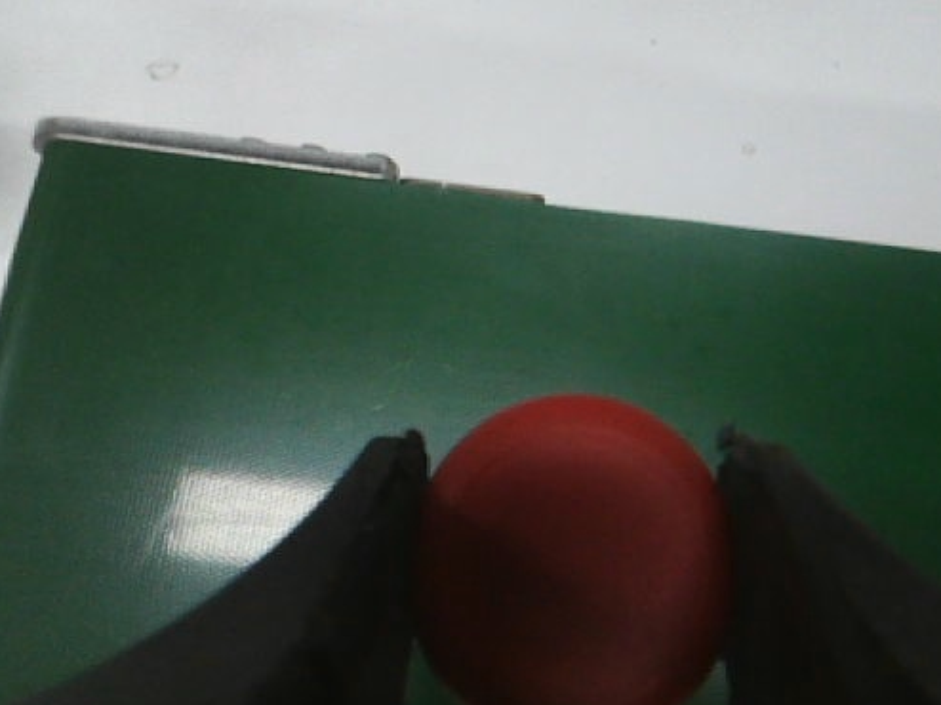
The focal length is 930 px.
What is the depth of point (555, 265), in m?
0.20
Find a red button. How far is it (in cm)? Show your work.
Position in the image: (574, 568)
Edge pixels: (416, 572), (728, 572)
Size in the image = 728 - 416 = 312 px
Real size ≈ 3.8 cm
Distance = focal length * real size / size in the image = 930 * 3.8 / 312 = 11.3 cm
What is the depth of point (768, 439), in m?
0.20
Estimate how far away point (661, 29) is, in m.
0.30
